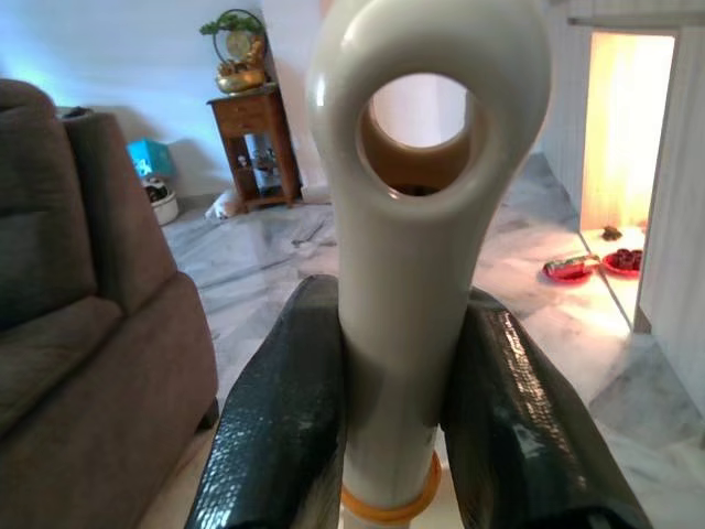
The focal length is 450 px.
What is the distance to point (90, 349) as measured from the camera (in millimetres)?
803

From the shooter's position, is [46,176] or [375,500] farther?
[46,176]

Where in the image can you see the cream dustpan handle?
(414, 209)

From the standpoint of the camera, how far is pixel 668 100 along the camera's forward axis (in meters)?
0.984

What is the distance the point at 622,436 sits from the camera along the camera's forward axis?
3.141 ft

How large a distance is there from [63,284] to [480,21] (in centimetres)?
91.7

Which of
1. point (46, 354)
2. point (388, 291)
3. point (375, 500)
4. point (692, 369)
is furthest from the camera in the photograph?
point (692, 369)

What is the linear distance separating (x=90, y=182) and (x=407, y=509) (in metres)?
0.927

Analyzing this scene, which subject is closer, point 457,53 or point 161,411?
point 457,53

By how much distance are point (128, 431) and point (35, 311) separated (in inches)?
10.92

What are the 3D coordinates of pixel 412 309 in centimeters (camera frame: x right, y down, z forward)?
(0.9, 0.7, 6.5)

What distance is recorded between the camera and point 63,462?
768 millimetres

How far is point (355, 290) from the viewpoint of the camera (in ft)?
0.221

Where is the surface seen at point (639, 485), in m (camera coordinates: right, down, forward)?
(0.557, 0.434, 0.857)

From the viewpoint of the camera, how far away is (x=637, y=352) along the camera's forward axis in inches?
46.21

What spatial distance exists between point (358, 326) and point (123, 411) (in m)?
0.924

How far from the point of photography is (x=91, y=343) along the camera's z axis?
804mm

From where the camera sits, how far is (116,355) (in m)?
0.835
